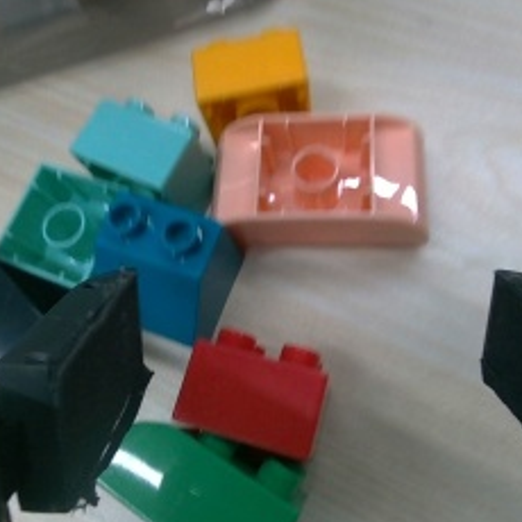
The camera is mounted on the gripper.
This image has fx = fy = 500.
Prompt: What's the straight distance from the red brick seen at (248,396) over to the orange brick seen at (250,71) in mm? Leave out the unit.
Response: 87

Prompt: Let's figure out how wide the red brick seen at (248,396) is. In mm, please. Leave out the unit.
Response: 19

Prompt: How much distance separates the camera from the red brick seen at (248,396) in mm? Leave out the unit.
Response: 109

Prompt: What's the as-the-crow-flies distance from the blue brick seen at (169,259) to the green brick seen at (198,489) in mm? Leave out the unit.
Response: 54

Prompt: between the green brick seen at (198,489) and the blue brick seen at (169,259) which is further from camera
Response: blue brick

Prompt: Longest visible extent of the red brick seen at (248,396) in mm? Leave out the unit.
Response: 32

